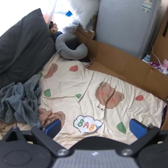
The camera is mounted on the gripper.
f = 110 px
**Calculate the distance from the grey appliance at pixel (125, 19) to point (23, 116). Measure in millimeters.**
918 mm

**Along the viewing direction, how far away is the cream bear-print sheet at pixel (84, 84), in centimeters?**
80.2 cm

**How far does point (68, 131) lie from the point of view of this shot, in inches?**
21.8 in

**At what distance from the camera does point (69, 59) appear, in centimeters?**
88.9 cm

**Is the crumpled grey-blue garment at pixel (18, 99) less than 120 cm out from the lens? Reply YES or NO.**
YES

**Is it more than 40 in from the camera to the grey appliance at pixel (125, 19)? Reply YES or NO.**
NO

